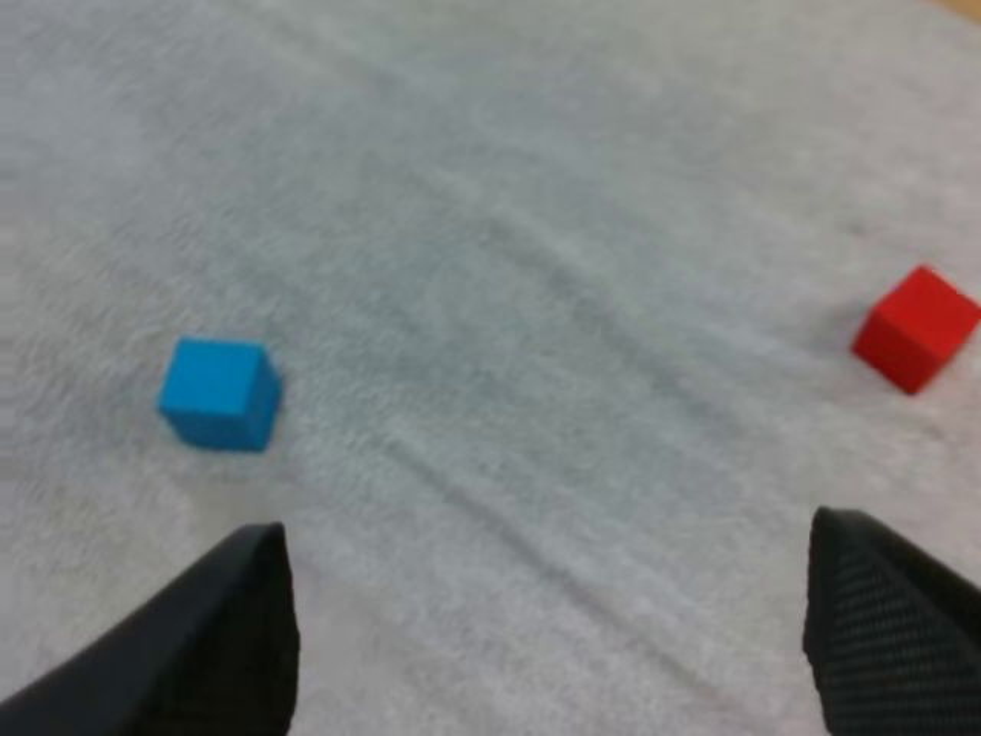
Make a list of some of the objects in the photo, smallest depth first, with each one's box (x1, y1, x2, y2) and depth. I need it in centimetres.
blue cube: [158, 337, 282, 451]; 43.3 cm
red cube: [852, 265, 981, 394]; 44.4 cm

